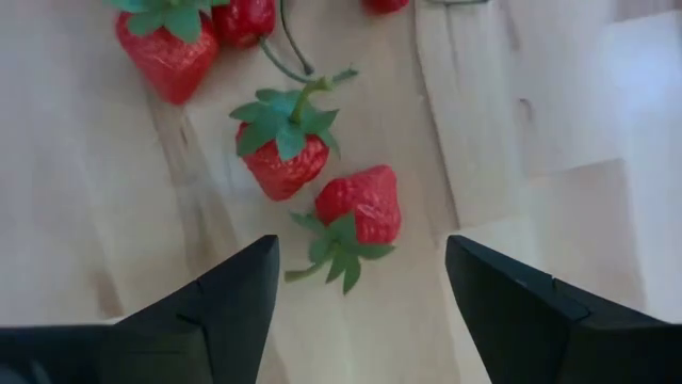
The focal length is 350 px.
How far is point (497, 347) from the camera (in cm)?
8.4
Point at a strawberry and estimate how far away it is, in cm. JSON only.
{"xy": [354, 222], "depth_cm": 11.2}
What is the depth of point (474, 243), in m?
0.102
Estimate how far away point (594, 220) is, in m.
0.147
